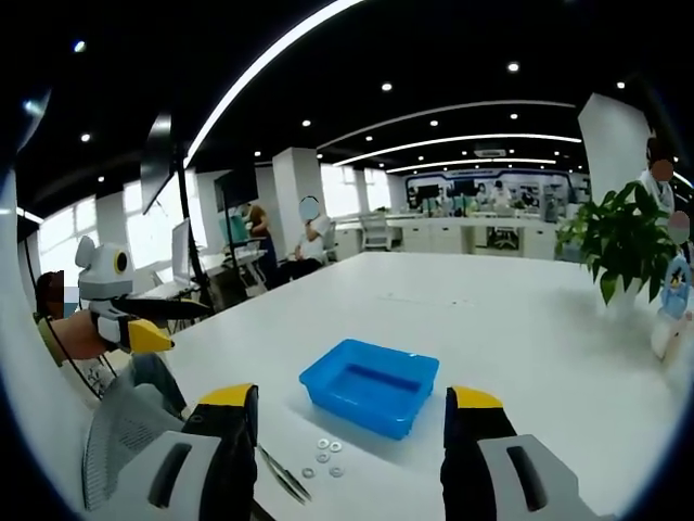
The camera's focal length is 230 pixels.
how far away is pixel (459,428) from the camera in this shot
(1) 58.8 centimeters
(2) 27.6 centimeters
(3) 12.9 centimeters
(4) 6.1 centimeters
(4) 6.1 centimeters
When you look at this photo, can you tell me which of the two, pixel (442,227) or pixel (343,314), is positioned farther away from the camera that took it?
(1) pixel (442,227)
(2) pixel (343,314)
(1) pixel (442,227)
How far does the camera sit from pixel (201,338)?
(1) 53.7 centimeters
(2) 78.7 centimeters
(1) 53.7 centimeters
Range to pixel (335,143)?
(1) 238.7 centimeters
(2) 413.6 centimeters
(2) 413.6 centimeters
Tell me how far into the scene pixel (197,280) sits, measured from the camera.
(1) 81.1 centimeters
(2) 133.7 centimeters
(3) 220.3 centimeters
(4) 363.1 centimeters
(1) 81.1 centimeters
Could you check if pixel (236,276) is closer to the camera than 100 centimeters?
(1) No
(2) Yes
(1) No
